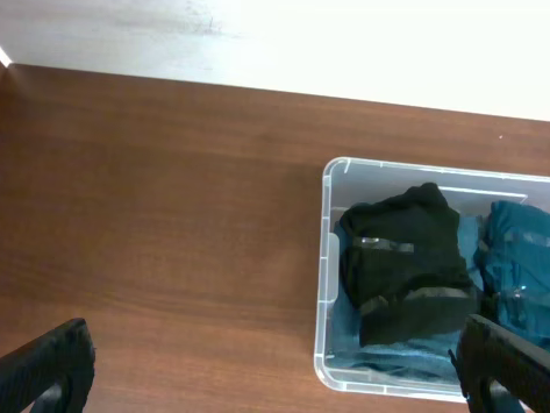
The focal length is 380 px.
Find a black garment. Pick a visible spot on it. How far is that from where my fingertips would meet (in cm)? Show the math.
Where the fingertips would meet: at (276, 338), depth ≈ 9.5 cm
Black garment: at (400, 260), depth ≈ 45.6 cm
Forward = object depth − fingertip depth = 45.6 − 9.5 = 36.1 cm
Right of the fingertips ≈ 14.6 cm
Down from the fingertips ≈ 3.3 cm
Total distance = √(forward² + right² + down²) = √(36.1² + 14.6² + 3.3²) = 39.1 cm
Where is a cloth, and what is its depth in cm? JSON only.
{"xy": [535, 266], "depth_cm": 47.4}
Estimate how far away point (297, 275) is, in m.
0.57
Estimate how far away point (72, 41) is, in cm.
65.0
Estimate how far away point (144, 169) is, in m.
0.64
